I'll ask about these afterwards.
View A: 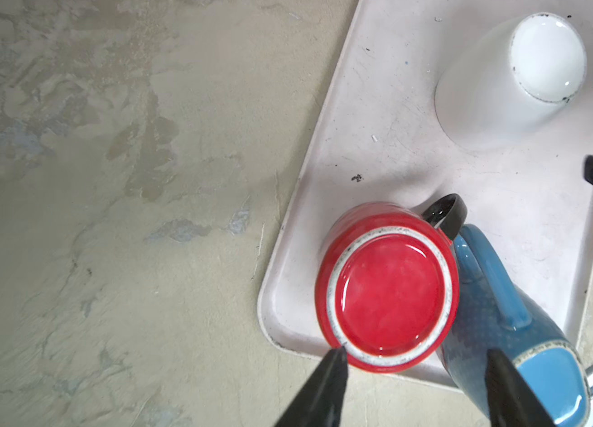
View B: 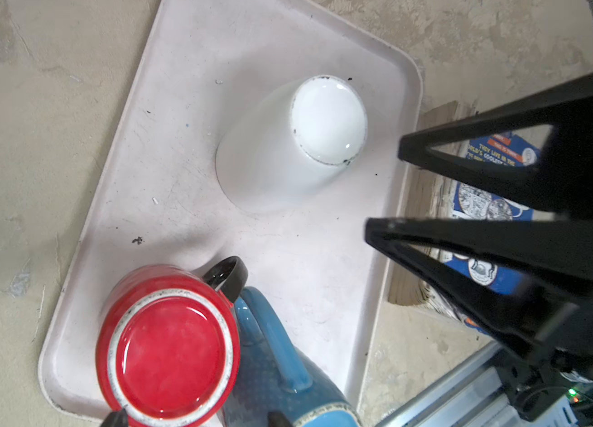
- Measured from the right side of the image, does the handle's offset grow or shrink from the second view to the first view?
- shrink
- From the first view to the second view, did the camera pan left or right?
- right
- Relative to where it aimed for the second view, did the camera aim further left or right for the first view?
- left
